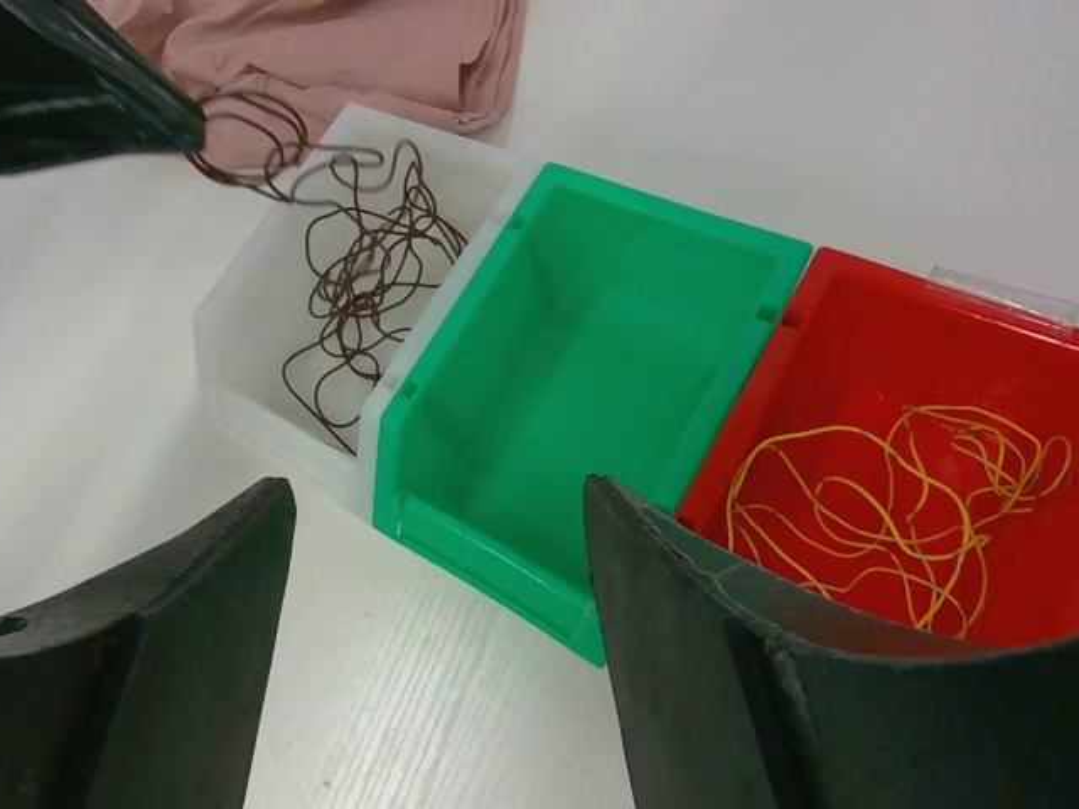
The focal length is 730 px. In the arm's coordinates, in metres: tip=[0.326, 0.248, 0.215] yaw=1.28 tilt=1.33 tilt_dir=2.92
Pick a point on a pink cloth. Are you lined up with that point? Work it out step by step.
Pink cloth: pixel (412, 58)
Spot straight below the gripper: (554, 613)
Offset right in the picture: about -0.068 m
Offset up in the picture: about 0.347 m
Picture right, in the arm's axes = (cos(yaw), sin(yaw)) = (cos(1.28), sin(1.28)) = (0.287, 0.958)
Picture up, in the arm's axes = (-sin(yaw), cos(yaw)) = (-0.958, 0.287)
Move = offset right * picture right + offset up * picture up = -0.068 * (0.287, 0.958) + 0.347 * (-0.958, 0.287) = (-0.352, 0.034) m
Goal = tip + move = (0.326, 0.248) + (-0.352, 0.034) = (-0.026, 0.282) m
Distance to move = sqrt((-0.352)^2 + 0.034^2) = 0.354 m
Lined up (within 0.02 m)? 0.354 >= 0.02, so no
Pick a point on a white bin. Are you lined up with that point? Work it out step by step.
White bin: pixel (253, 327)
Spot straight below the gripper: (554, 613)
Offset right in the picture: about -0.147 m
Offset up in the picture: about 0.151 m
Picture right, in the arm's axes = (cos(yaw), sin(yaw)) = (cos(1.28), sin(1.28)) = (0.287, 0.958)
Picture up, in the arm's axes = (-sin(yaw), cos(yaw)) = (-0.958, 0.287)
Move = offset right * picture right + offset up * picture up = -0.147 * (0.287, 0.958) + 0.151 * (-0.958, 0.287) = (-0.187, -0.097) m
Goal = tip + move = (0.326, 0.248) + (-0.187, -0.097) = (0.139, 0.151) m
Distance to move = sqrt((-0.187)^2 + (-0.097)^2) = 0.211 m
Lined up (within 0.02 m)? 0.211 >= 0.02, so no
